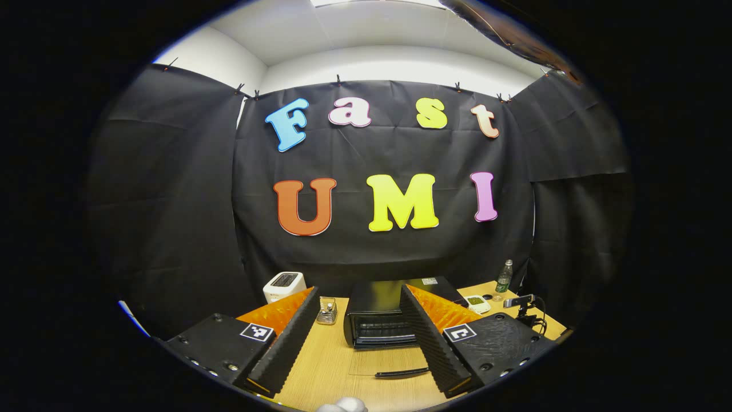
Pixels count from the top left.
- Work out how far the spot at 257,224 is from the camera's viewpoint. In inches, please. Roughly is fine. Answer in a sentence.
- The estimated depth of the spot at 257,224 from the camera is 29 inches.
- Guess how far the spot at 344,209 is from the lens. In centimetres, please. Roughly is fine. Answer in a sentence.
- Measured from the camera, the spot at 344,209 is 77 centimetres away.
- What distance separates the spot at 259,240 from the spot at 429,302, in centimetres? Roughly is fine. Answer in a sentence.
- As the crow flies, the spot at 259,240 to the spot at 429,302 is 84 centimetres.
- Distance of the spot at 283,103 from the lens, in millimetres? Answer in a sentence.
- The camera is separated from the spot at 283,103 by 741 millimetres.
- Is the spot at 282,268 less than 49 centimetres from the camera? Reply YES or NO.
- NO
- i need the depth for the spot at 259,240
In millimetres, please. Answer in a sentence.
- Measured from the camera, the spot at 259,240 is 748 millimetres away.
